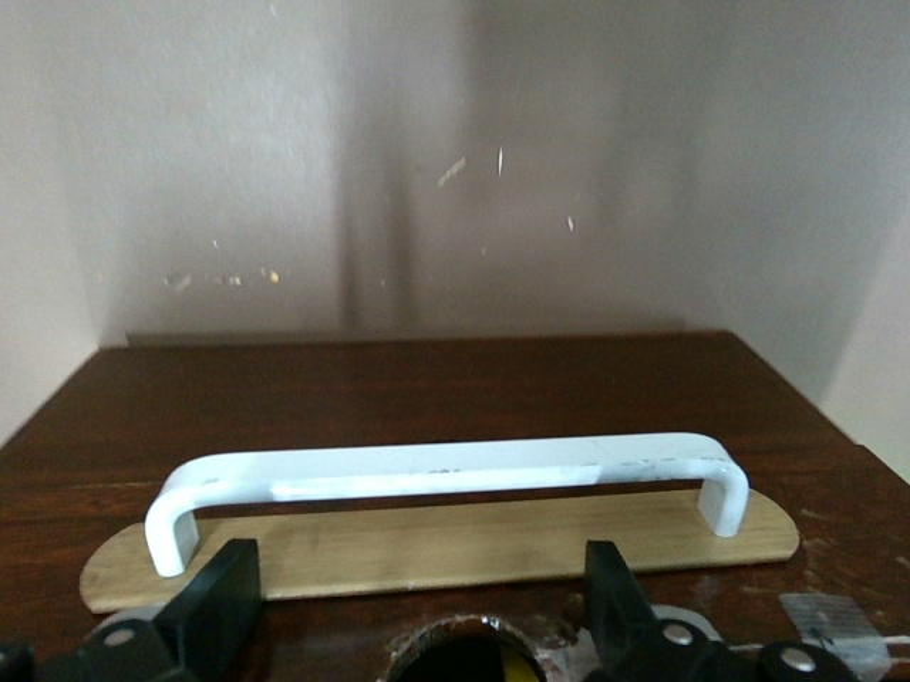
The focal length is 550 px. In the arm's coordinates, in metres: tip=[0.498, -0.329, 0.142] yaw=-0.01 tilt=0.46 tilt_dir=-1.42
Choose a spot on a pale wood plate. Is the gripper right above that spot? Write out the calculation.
Pale wood plate: pixel (427, 547)
Where the gripper would land: (424, 555)
Offset right in the picture: about 0.000 m
Offset up in the picture: about 0.002 m
Picture right, in the arm's axes = (cos(yaw), sin(yaw)) = (cos(-0.01), sin(-0.01)) = (1.000, -0.010)
Picture up, in the arm's axes = (-sin(yaw), cos(yaw)) = (0.010, 1.000)
Move = offset right * picture right + offset up * picture up = 0.000 * (1.000, -0.010) + 0.002 * (0.010, 1.000) = (0.000, 0.002) m
New position = tip + move = (0.498, -0.329) + (0.000, 0.002) = (0.498, -0.327) m
Length of the move = sqrt(0.000^2 + 0.002^2) = 0.002 m
Lined up (within 0.02 m)? 0.002 < 0.02, so yes
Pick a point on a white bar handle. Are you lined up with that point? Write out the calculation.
White bar handle: pixel (457, 465)
Where the gripper would land: (424, 555)
Offset right in the picture: about 0.010 m
Offset up in the picture: about 0.032 m
Picture right, in the arm's axes = (cos(yaw), sin(yaw)) = (cos(-0.01), sin(-0.01)) = (1.000, -0.010)
Picture up, in the arm's axes = (-sin(yaw), cos(yaw)) = (0.010, 1.000)
Move = offset right * picture right + offset up * picture up = 0.010 * (1.000, -0.010) + 0.032 * (0.010, 1.000) = (0.010, 0.032) m
New position = tip + move = (0.498, -0.329) + (0.010, 0.032) = (0.508, -0.297) m
Length of the move = sqrt(0.010^2 + 0.032^2) = 0.034 m
Lined up (within 0.02 m)? 0.034 >= 0.02, so no
